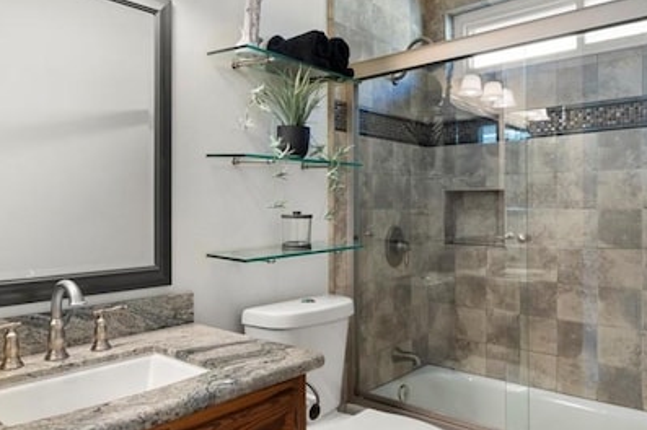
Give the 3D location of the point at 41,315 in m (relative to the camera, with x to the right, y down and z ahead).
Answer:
(-0.71, 0.25, 1.32)

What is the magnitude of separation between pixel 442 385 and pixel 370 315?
47cm

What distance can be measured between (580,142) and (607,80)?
11.3 inches

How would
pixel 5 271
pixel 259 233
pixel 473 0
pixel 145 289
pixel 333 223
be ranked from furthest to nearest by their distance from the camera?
pixel 473 0, pixel 333 223, pixel 259 233, pixel 145 289, pixel 5 271

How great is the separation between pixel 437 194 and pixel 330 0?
1023mm

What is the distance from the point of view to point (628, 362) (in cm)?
231

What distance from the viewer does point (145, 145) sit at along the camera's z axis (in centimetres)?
157

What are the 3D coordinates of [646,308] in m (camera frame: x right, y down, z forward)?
(1.40, 0.41, 2.27)

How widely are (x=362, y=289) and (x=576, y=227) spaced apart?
104cm

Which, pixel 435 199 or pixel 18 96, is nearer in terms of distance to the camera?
pixel 18 96

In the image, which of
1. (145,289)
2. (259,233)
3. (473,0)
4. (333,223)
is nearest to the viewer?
(145,289)

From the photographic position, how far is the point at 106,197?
1489mm

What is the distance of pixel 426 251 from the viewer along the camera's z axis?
8.42ft

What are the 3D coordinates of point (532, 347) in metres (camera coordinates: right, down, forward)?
(1.01, 0.64, 2.53)

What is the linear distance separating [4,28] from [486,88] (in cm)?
183

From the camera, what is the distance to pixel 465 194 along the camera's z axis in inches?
97.3

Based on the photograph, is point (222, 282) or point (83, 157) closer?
point (83, 157)

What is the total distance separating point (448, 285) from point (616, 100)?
1.14 meters

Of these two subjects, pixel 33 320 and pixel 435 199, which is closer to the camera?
pixel 33 320

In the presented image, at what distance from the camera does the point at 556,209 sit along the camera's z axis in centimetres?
247

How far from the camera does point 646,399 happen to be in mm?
2263

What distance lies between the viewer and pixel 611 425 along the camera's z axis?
2224 millimetres

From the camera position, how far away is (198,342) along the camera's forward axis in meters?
1.42
